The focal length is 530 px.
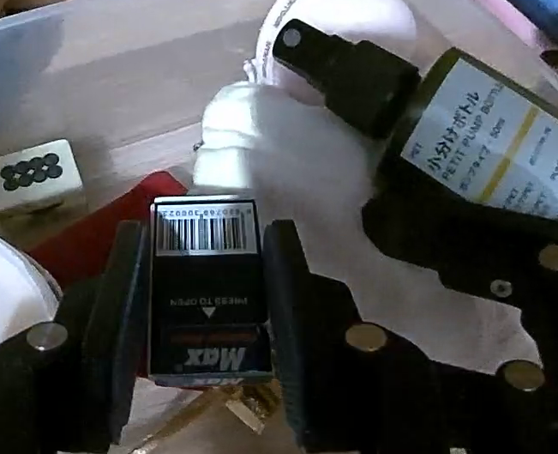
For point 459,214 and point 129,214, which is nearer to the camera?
point 459,214

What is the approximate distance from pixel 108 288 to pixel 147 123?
0.128 metres

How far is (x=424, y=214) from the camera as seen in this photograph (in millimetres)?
112

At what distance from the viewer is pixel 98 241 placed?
0.524ft

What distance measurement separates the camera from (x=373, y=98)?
13.7 centimetres

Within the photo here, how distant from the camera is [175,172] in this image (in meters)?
0.203

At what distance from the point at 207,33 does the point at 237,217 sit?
0.086 metres

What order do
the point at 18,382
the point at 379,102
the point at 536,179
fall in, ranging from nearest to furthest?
1. the point at 18,382
2. the point at 536,179
3. the point at 379,102

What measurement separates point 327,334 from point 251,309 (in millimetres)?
32

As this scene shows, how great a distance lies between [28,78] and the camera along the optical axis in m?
0.156

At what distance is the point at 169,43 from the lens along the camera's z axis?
0.175 meters

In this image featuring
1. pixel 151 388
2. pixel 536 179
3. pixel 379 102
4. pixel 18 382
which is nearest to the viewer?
pixel 18 382

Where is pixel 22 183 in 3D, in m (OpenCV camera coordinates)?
(-0.090, -0.013, 0.170)

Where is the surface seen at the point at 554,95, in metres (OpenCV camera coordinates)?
(0.092, -0.037, 0.153)

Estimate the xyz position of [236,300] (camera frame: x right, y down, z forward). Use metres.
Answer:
(-0.009, 0.017, 0.118)

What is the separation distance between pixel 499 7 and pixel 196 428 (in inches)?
11.14

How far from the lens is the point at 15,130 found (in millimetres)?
174

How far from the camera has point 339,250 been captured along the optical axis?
0.141m

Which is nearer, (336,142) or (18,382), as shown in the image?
(18,382)

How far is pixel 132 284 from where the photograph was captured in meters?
0.096

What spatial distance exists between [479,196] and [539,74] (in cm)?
7.5

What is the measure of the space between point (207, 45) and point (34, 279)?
116 millimetres

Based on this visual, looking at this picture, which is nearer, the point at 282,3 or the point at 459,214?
the point at 459,214
